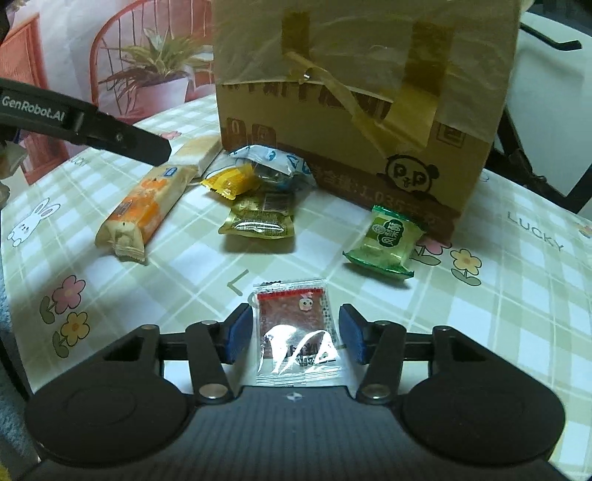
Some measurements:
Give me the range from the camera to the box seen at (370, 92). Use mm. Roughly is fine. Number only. 181
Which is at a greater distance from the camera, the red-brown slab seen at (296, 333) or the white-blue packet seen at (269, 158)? white-blue packet
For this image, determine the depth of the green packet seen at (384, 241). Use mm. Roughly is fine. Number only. 197
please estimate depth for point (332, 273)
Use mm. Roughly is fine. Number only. 197
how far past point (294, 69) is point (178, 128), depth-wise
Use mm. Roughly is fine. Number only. 221
